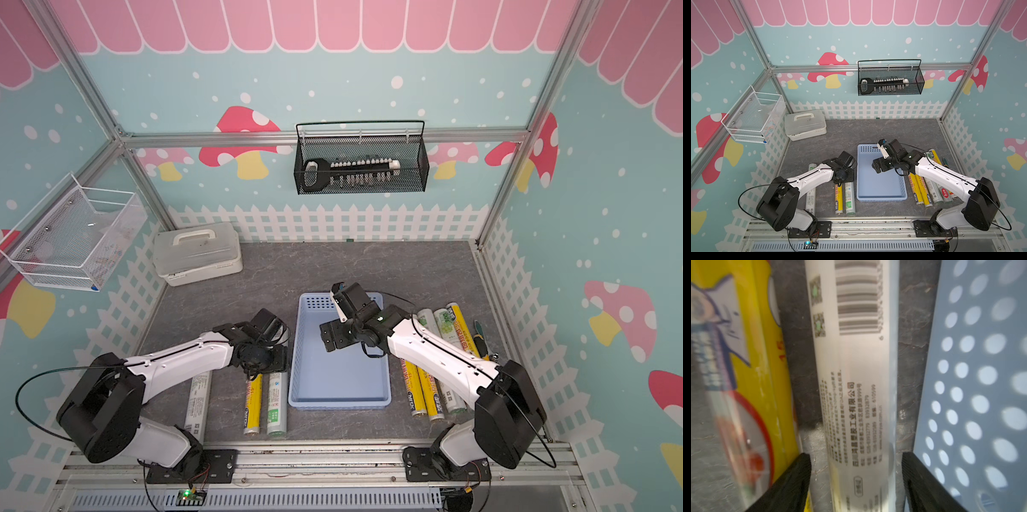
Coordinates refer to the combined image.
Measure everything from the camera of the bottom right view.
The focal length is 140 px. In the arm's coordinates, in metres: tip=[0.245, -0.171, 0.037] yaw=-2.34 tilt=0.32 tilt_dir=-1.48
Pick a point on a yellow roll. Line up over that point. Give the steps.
Yellow roll: at (754, 347)
Spot straight below the gripper: (853, 462)
Gap right in the image: about -0.048 m
Gap up in the image: about 0.071 m
Image right, in the arm's axes = (cos(yaw), sin(yaw)) = (cos(-2.34), sin(-2.34)) = (-0.696, -0.718)
Image up, in the arm's axes = (-sin(yaw), cos(yaw)) = (0.718, -0.696)
Move = gap right * image right + gap up * image up = -0.048 * (-0.696, -0.718) + 0.071 * (0.718, -0.696) = (0.084, -0.015) m
Target = tip + move = (0.245, -0.171) + (0.084, -0.015) = (0.329, -0.186) m
Distance to move = sqrt(0.084^2 + (-0.015)^2) = 0.085 m
Lined up before moving (within 0.02 m)? 0.085 >= 0.02, so no
